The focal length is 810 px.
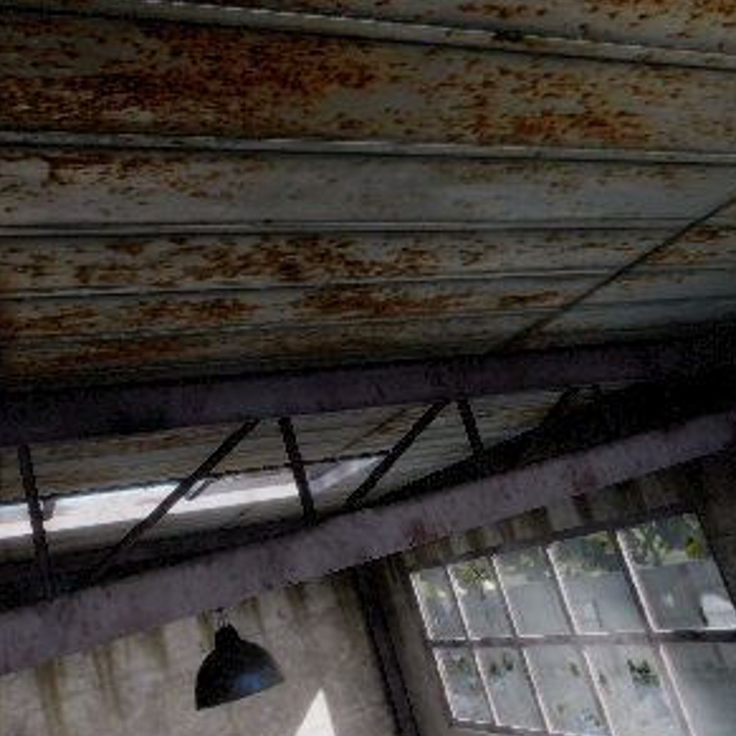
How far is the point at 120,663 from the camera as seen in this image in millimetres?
10774

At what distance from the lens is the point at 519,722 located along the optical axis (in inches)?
1202

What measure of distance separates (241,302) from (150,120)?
4.37 ft

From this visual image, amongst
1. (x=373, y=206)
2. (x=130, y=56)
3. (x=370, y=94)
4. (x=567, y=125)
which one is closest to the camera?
(x=130, y=56)

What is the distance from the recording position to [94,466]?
5691 millimetres

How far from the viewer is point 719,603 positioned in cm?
2870

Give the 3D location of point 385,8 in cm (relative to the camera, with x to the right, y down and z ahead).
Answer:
(3, -78, 170)

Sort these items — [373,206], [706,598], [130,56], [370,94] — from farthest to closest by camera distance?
[706,598] → [373,206] → [370,94] → [130,56]

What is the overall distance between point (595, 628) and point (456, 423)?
31035 mm

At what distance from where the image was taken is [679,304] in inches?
181

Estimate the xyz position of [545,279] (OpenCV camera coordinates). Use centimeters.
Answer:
(80, -42, 369)

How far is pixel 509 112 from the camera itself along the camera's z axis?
7.27 ft

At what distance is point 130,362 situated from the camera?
3644 mm

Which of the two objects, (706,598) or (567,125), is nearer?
(567,125)

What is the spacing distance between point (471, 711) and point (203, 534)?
26.5m

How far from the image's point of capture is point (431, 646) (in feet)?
36.5

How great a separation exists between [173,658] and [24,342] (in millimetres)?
8937

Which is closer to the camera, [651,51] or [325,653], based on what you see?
[651,51]

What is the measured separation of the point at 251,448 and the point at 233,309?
3098 mm

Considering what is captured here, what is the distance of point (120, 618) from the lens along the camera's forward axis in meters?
3.62

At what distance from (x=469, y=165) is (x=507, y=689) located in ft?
122

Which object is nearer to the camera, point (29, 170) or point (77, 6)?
point (77, 6)

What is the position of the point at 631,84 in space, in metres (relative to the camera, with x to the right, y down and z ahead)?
(0.72, -0.79, 2.21)
